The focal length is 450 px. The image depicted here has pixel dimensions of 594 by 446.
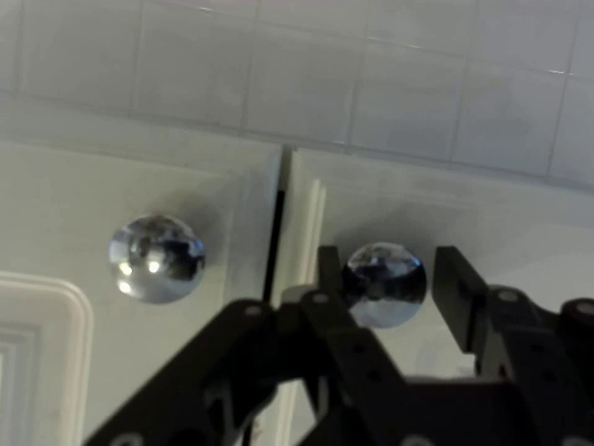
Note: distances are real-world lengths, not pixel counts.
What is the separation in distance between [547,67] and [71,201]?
0.499 meters

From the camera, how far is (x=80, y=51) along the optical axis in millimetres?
458

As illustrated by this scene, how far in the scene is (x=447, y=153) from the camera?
1.598ft

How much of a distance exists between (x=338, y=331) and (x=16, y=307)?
0.130 metres

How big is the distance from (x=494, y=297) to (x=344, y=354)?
5.5 centimetres

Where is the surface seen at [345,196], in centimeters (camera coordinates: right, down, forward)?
(1.8, -1.0, 16.9)

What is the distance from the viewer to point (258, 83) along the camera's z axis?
0.469 metres

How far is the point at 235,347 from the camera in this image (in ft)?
0.341

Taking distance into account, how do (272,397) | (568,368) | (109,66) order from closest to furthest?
(568,368) → (272,397) → (109,66)

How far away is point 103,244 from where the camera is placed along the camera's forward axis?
0.547 feet

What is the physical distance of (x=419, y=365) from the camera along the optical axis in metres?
0.177

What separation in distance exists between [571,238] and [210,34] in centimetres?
39.7

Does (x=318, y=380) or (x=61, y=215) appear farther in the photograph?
(x=61, y=215)

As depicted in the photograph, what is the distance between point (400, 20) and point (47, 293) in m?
0.430

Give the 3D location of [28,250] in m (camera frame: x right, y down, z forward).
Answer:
(-0.097, 0.010, 0.166)

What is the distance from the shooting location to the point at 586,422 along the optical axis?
7.2cm

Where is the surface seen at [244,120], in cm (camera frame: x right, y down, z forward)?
(-5.4, -10.7, 47.3)

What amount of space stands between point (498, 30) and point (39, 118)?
0.465 meters

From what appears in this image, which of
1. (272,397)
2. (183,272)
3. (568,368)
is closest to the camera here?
(568,368)

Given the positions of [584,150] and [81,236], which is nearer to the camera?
[81,236]

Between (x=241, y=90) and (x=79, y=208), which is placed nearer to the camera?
(x=79, y=208)

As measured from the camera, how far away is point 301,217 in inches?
6.78

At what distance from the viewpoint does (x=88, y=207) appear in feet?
0.541
